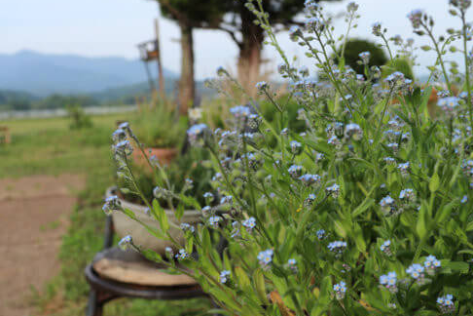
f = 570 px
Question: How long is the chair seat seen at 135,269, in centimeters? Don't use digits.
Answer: thirty-five centimetres

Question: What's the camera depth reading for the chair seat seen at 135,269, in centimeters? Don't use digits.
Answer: one hundred eighty-eight centimetres

